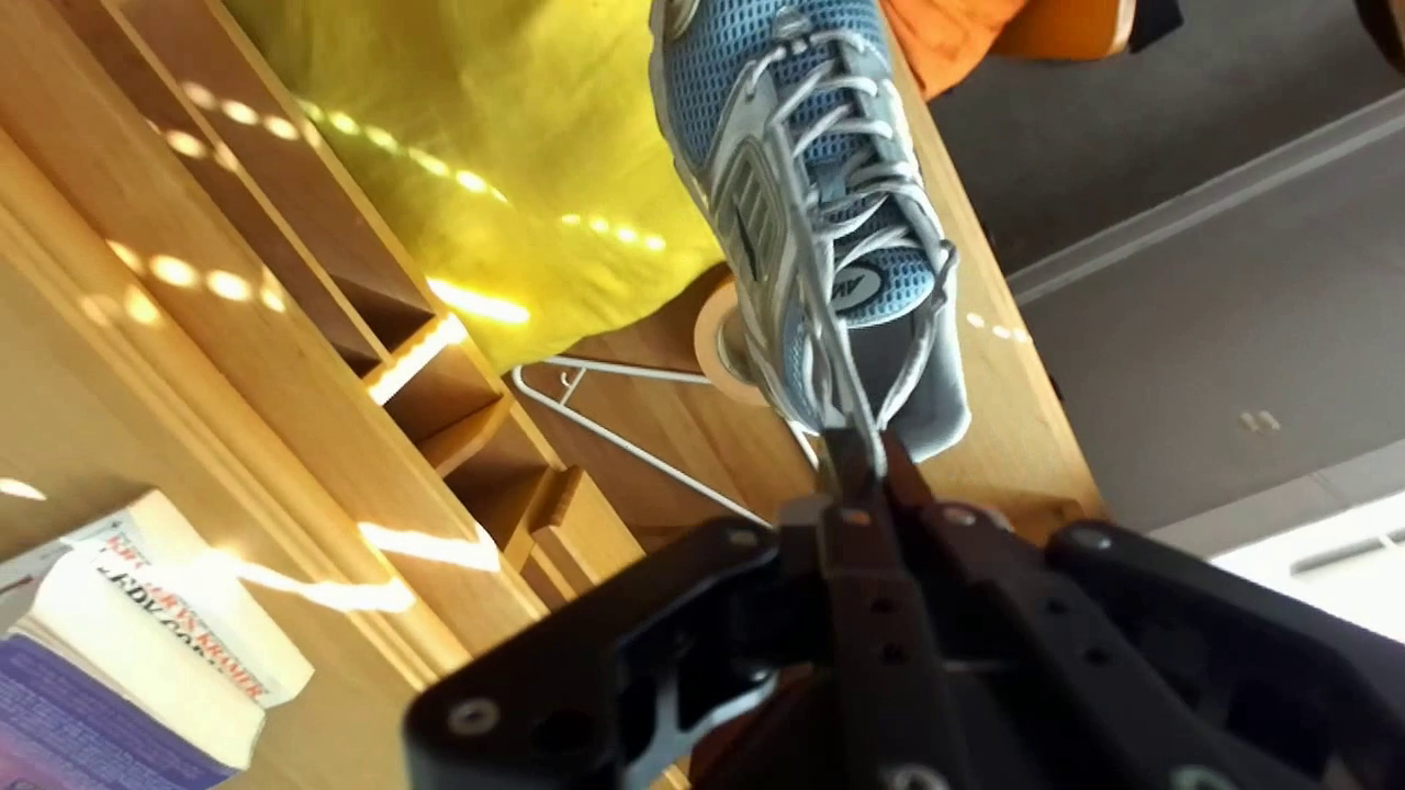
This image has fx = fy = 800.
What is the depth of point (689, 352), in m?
0.742
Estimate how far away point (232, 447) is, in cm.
32.7
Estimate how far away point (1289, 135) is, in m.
1.255
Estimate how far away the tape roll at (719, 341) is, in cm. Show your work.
True size ≈ 9.4 cm
Opposite edges: (708, 297), (737, 402)
Size in pixels = √((737 − 708)² + (402 − 297)²) = 109 px
Distance from the camera = focal length × true size ÷ size in pixels = 800 × 9.4 ÷ 109 = 69.0 cm
